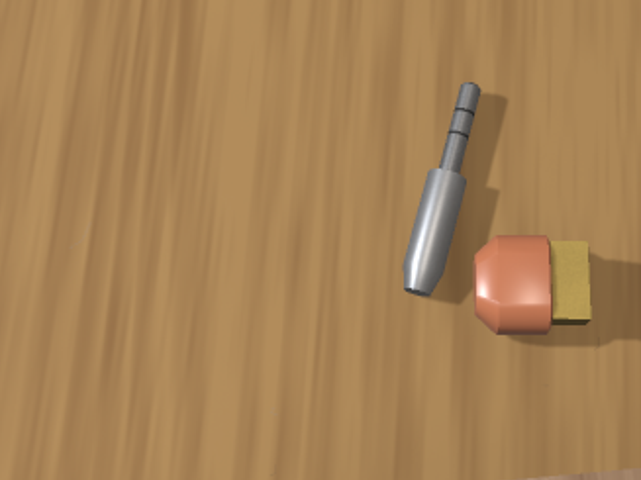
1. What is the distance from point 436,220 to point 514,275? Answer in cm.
2.8
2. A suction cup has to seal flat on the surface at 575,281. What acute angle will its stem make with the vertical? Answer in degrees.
0
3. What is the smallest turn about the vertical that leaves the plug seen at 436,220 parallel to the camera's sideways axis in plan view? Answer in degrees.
74
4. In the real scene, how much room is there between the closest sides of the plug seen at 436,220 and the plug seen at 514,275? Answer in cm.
0.7
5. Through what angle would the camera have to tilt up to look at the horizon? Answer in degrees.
75
